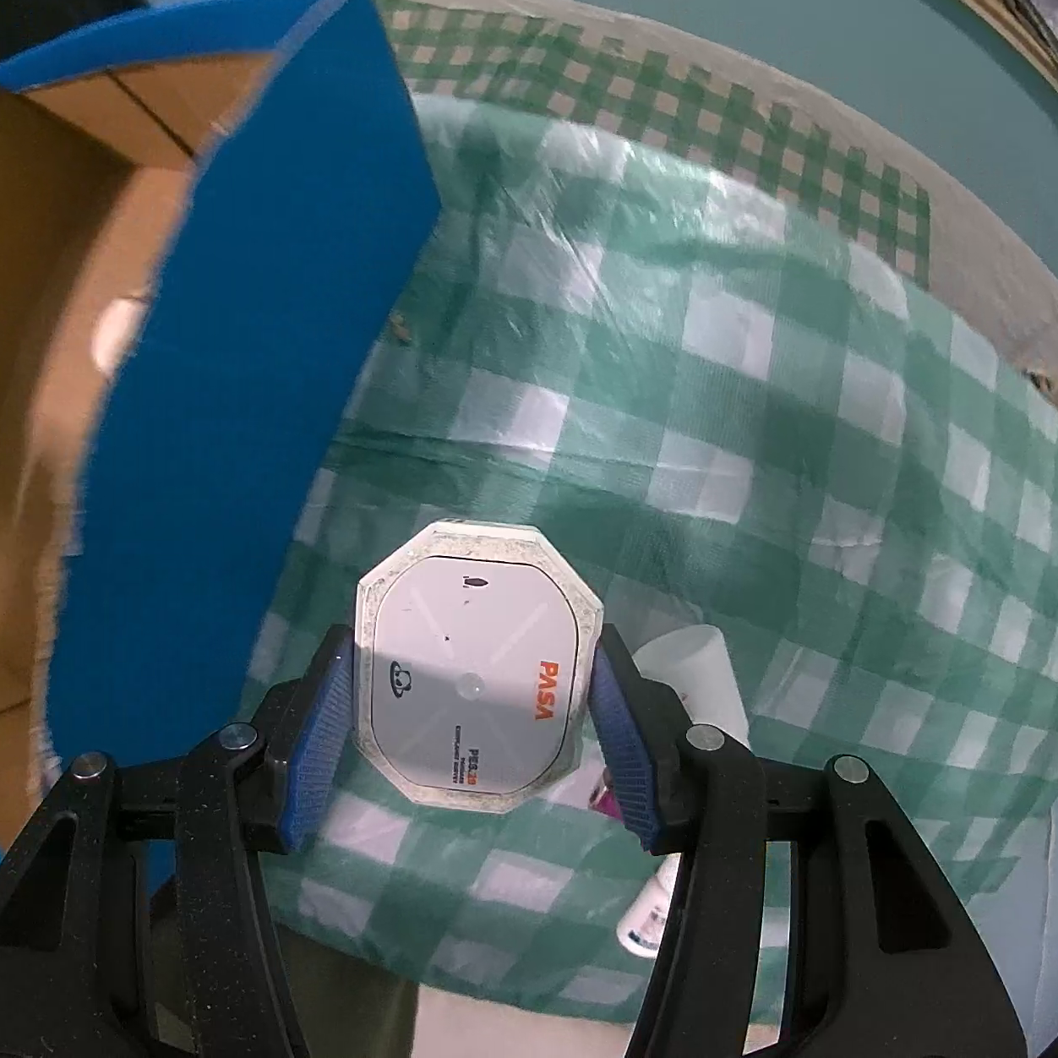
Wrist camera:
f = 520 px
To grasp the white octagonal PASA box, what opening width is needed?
Approximately 4.8 centimetres.
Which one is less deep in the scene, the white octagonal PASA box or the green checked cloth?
The white octagonal PASA box.
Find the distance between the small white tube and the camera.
Approximately 14.6 centimetres.
